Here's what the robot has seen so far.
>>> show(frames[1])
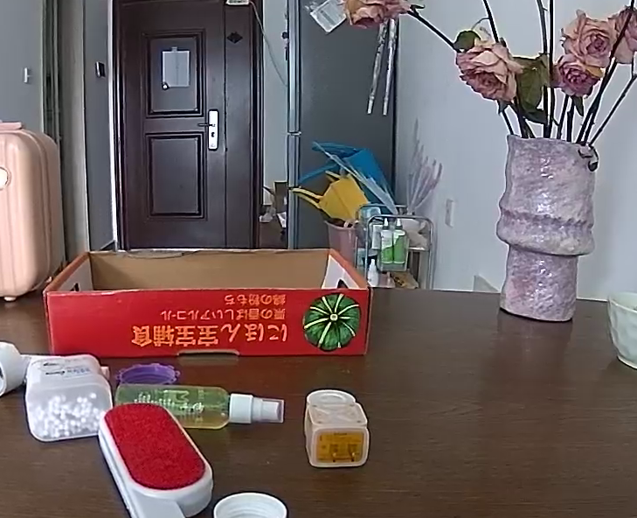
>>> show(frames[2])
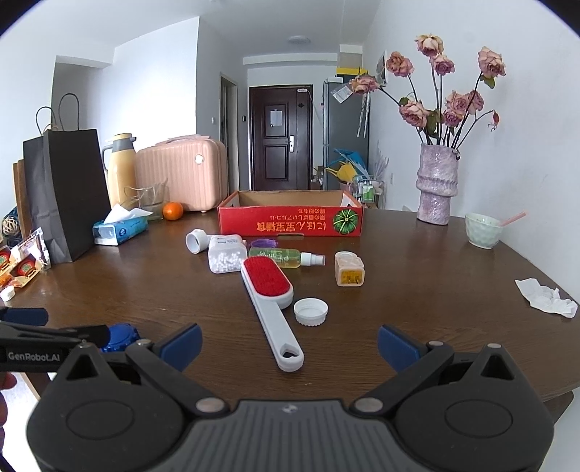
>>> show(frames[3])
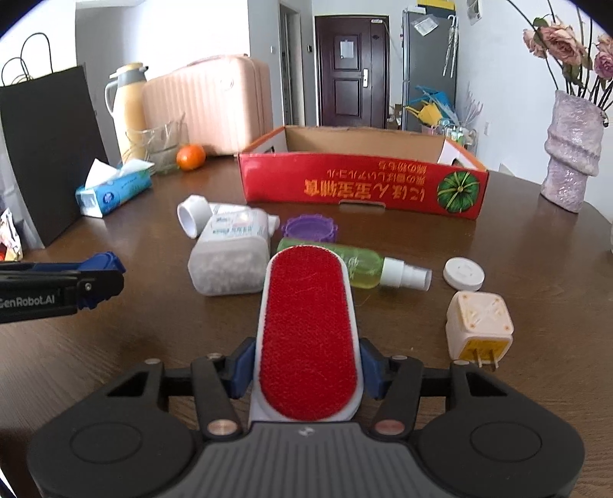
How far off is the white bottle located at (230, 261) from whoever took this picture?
22.3 cm
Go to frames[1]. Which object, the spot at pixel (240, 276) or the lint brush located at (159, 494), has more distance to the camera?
The spot at pixel (240, 276)
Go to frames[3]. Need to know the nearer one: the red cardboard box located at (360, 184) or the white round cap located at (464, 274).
The white round cap
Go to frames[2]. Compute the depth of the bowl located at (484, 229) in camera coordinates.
53.4 cm
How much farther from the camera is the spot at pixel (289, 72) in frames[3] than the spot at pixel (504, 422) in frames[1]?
258.0 cm
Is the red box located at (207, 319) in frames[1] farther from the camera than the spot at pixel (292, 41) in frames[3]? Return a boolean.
False
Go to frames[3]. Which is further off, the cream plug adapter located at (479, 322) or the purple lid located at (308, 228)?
The purple lid
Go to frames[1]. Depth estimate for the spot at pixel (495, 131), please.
176.5 cm
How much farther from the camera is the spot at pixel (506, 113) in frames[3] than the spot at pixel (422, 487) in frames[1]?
64.7 cm
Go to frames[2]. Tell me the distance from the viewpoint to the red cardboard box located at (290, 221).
59.7 cm
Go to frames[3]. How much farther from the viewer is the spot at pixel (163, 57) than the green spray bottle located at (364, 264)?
197.3 cm
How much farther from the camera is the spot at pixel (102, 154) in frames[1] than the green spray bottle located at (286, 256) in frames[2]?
428.8 cm
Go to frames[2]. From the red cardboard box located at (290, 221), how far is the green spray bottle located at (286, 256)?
16.9 cm
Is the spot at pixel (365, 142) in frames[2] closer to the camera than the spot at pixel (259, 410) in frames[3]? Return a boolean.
False
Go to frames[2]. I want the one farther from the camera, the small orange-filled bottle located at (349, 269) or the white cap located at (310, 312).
The small orange-filled bottle
